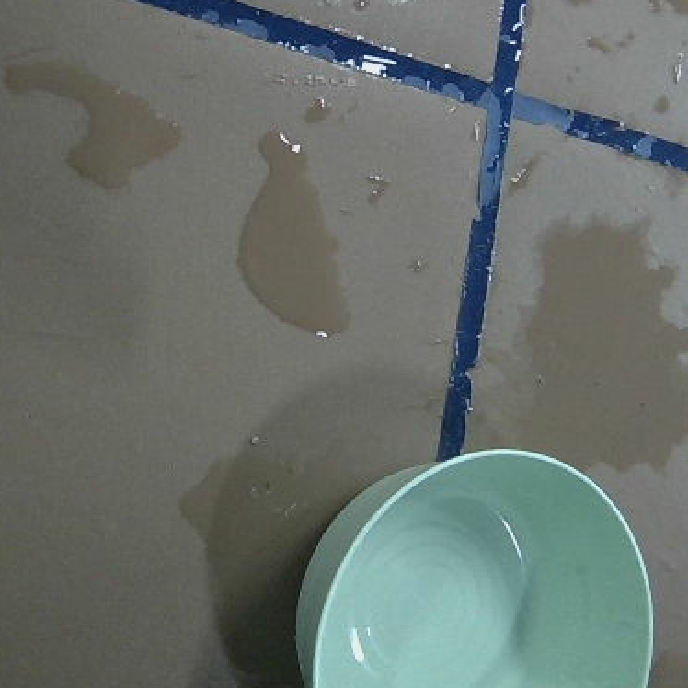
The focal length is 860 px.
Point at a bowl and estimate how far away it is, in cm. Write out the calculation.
Location: (475, 589)
Edge pixels: (302, 587), (648, 587)
Size in the image = 648 - 302 = 346 px
True size ~ 11.5 cm
Depth = focal length * true size / size in the image = 860 * 11.5 / 346 = 28.6 cm
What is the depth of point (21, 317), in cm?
25.0
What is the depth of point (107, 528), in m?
0.257
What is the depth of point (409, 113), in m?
0.301
